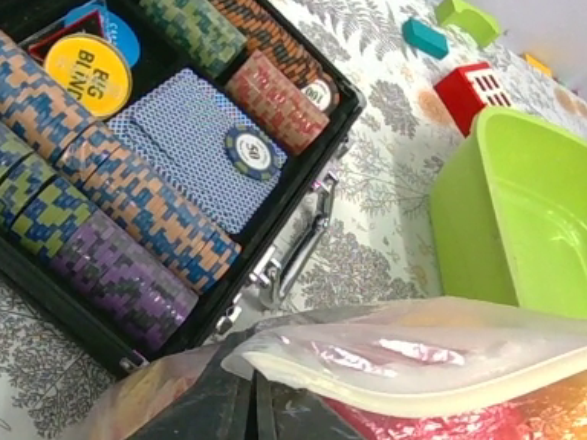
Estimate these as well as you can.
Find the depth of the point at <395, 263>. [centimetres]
50.2cm.
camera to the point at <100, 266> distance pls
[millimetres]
303mm.
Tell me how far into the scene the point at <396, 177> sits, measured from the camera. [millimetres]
554mm.
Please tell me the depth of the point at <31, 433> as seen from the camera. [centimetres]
28.9cm.
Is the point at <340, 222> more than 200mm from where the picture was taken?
Yes.
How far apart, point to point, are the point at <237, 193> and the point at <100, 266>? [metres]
0.119m.
